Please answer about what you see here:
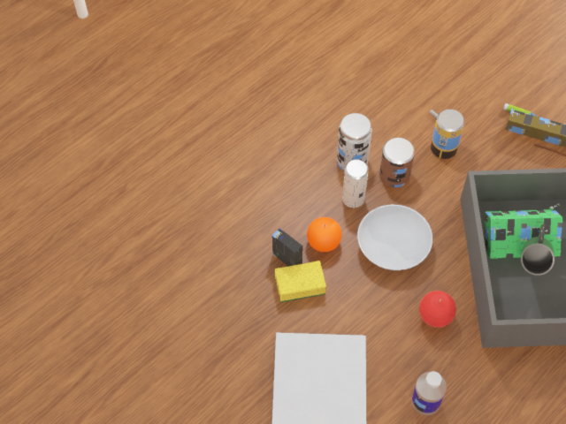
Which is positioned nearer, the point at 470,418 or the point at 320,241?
the point at 470,418

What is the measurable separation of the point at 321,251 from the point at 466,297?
34.0cm

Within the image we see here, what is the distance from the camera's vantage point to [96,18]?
256.8 cm

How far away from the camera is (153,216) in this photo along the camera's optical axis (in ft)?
7.389

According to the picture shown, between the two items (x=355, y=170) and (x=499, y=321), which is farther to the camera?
(x=355, y=170)

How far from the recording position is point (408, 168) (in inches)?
87.66

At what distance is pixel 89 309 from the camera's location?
2.131 metres

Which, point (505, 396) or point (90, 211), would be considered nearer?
point (505, 396)

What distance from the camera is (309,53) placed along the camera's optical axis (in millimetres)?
2502

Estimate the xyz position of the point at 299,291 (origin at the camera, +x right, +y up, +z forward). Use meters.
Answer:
(0.036, -0.176, 2.108)

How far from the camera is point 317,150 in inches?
92.33

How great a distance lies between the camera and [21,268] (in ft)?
7.169

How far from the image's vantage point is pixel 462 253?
7.209 feet

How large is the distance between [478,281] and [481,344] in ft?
0.447

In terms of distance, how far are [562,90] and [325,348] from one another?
945 mm

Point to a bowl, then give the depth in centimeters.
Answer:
[394,237], 221.5 centimeters

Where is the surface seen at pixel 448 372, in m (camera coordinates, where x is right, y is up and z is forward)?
(0.355, -0.344, 2.050)

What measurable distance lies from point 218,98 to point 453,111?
23.34 inches
